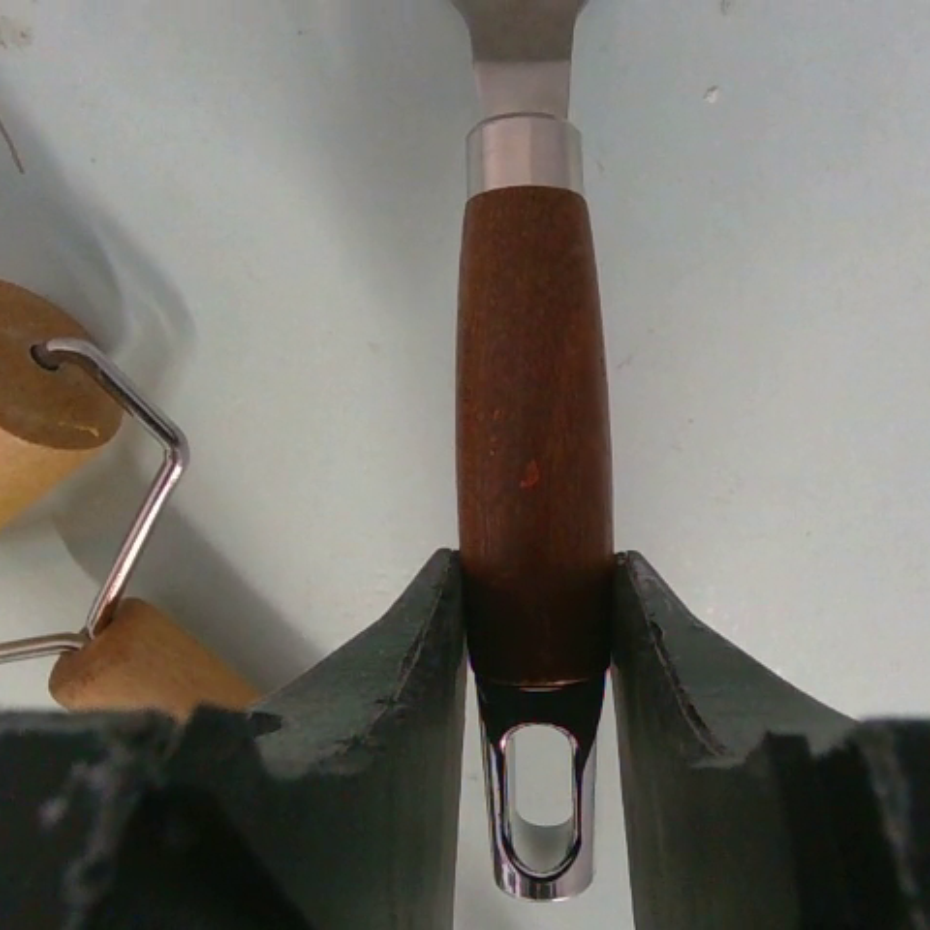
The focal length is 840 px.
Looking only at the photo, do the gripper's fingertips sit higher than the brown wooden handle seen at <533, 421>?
no
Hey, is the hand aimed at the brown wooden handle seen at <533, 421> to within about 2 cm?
no
